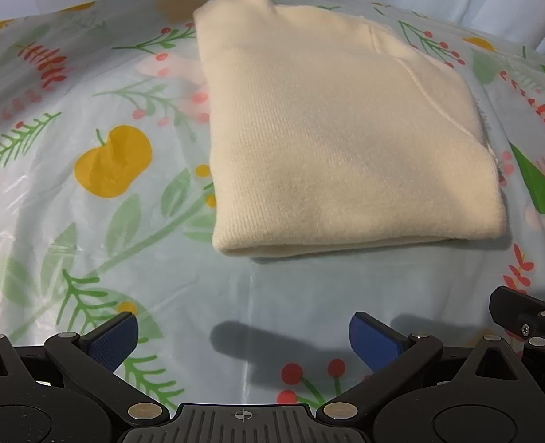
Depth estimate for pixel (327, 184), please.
182mm
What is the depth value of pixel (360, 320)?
133mm
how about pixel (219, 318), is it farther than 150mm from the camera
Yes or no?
Yes
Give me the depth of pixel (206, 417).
58mm
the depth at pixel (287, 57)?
229mm
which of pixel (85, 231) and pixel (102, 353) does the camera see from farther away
Pixel (85, 231)
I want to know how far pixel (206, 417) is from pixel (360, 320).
91mm
